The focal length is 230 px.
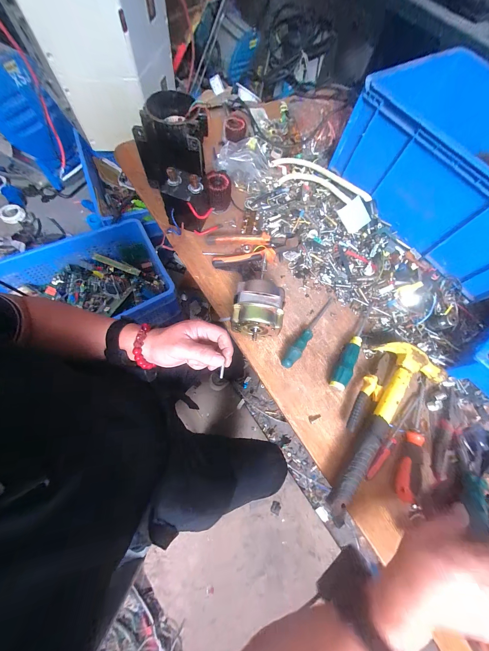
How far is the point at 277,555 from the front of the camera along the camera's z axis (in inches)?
34.90

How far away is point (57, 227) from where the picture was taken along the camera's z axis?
121.1 centimetres

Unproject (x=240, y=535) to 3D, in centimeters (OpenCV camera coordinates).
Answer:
(-1.4, 79.3, 87.0)

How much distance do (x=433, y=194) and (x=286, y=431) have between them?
3.173 ft

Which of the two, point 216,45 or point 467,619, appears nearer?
point 467,619

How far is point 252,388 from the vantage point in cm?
109.4

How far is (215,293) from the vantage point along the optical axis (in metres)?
0.468

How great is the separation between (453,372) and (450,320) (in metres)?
0.096

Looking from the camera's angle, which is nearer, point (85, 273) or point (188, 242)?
point (188, 242)

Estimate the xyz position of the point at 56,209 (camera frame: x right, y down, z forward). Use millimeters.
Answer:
(-989, -608, 1215)

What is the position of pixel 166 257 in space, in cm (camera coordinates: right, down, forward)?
(-41.2, -35.8, 122.5)

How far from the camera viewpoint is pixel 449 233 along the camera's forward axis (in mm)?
468

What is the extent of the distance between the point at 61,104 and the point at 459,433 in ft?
5.055

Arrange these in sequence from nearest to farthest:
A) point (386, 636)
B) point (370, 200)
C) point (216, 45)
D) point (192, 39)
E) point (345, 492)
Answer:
point (386, 636), point (345, 492), point (370, 200), point (192, 39), point (216, 45)

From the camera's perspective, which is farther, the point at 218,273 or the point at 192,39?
the point at 192,39

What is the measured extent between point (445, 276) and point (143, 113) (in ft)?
2.211

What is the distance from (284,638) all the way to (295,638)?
1.2 centimetres

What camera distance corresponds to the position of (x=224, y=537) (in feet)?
2.837

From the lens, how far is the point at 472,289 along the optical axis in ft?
1.589

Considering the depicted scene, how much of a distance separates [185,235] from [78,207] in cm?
115.6

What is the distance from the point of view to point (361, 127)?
0.495 meters

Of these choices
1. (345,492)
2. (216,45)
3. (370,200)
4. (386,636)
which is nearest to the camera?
(386,636)

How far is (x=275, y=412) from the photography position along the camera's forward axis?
1074 millimetres
